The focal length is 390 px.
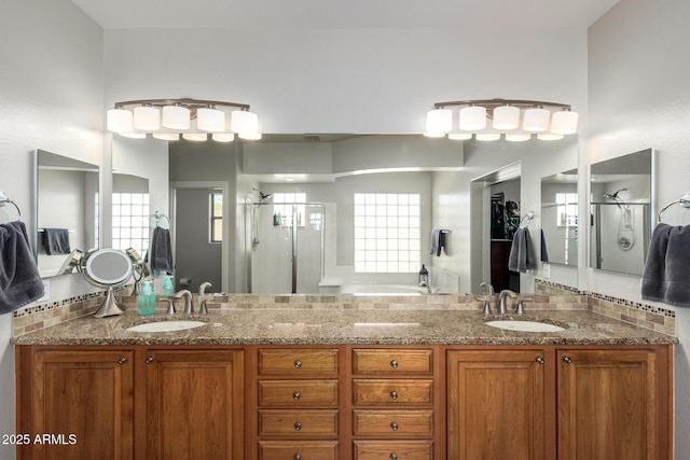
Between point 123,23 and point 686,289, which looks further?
point 123,23

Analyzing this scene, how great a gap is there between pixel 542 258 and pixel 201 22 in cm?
254

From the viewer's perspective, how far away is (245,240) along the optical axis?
8.00ft

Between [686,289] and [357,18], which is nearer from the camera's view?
[686,289]

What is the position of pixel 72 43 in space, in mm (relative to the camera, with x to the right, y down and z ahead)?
(-1504, -1030, 2129)

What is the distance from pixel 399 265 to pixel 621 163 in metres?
1.33

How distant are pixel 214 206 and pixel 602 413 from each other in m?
2.36

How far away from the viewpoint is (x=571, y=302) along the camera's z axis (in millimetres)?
2400

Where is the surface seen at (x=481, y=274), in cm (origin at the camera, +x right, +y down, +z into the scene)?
(86, 28, 243)

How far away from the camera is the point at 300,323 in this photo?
2.12 m

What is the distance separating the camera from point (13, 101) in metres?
1.76

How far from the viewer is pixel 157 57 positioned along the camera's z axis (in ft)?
7.79

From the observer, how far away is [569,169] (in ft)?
7.88

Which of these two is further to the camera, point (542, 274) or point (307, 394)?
point (542, 274)

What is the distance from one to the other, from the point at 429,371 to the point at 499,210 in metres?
1.15

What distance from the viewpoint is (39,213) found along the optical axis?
1.91 meters

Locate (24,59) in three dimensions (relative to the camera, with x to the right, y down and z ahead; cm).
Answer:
(-151, -80, 181)

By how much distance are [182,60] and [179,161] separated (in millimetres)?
611

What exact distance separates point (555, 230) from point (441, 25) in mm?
1442

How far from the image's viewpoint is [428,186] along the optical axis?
2410 mm

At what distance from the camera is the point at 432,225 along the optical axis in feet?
7.95
